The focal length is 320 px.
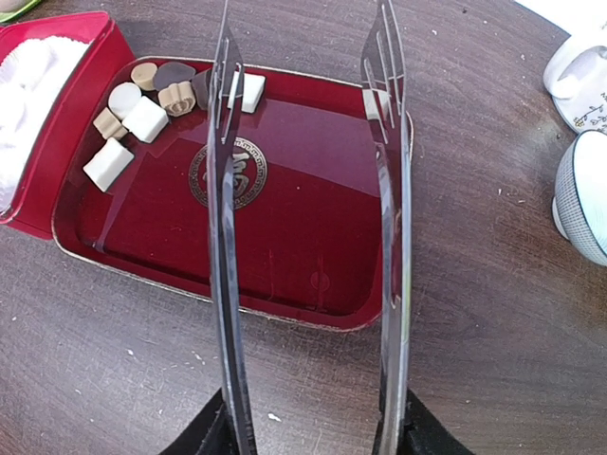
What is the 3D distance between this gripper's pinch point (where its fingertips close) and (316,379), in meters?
0.10

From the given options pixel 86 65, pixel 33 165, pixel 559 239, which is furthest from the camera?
pixel 559 239

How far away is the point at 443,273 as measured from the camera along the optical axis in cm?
20.7

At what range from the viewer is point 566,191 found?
18.3 cm

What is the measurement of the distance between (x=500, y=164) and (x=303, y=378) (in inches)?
8.82

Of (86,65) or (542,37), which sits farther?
(542,37)

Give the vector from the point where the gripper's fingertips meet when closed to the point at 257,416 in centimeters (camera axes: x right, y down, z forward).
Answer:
(-3.4, 6.7, 8.6)

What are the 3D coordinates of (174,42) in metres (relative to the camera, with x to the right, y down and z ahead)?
(-0.124, -0.169, 0.247)

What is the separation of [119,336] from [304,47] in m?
0.27

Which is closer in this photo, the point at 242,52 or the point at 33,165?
the point at 33,165

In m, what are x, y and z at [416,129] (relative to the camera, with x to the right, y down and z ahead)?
(0.085, -0.075, 0.234)

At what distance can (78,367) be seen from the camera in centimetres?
17.6

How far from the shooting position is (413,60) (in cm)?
25.3

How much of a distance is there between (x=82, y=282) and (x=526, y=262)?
33.8 cm

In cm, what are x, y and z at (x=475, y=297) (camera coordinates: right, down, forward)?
(11.9, 5.1, 20.4)

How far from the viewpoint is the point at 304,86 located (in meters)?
0.22

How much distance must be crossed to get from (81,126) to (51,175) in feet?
0.15

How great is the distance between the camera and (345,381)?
0.19m

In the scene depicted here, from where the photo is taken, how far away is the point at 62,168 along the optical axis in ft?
0.60

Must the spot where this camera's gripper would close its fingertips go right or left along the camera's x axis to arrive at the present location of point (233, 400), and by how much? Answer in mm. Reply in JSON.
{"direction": "left", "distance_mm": 18}

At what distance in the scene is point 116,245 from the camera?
0.20m

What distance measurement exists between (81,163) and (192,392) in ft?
0.60

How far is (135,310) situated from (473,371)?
238 millimetres

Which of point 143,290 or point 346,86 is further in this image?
point 346,86

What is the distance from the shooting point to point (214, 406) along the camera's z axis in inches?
2.93

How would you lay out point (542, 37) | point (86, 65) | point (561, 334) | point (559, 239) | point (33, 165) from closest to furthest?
point (33, 165) → point (86, 65) → point (561, 334) → point (559, 239) → point (542, 37)

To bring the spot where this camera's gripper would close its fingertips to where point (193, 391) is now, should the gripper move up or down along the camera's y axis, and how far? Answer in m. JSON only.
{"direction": "down", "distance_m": 0.053}
